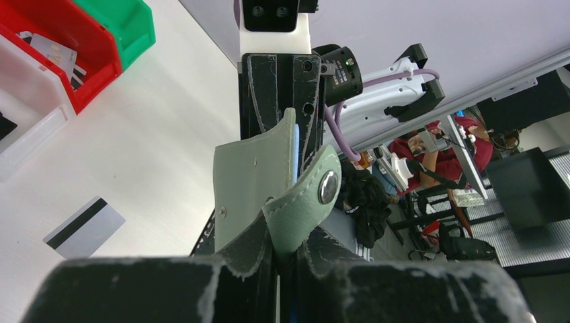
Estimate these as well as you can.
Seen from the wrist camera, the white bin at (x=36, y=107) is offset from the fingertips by 33cm to the left.
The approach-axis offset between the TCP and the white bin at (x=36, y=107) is 22cm.
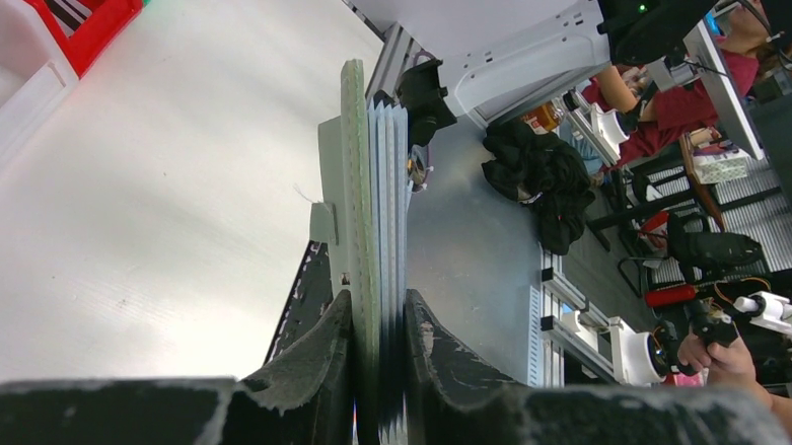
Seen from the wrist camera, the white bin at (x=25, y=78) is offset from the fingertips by 31cm to the left.
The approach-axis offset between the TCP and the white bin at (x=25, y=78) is 27cm.
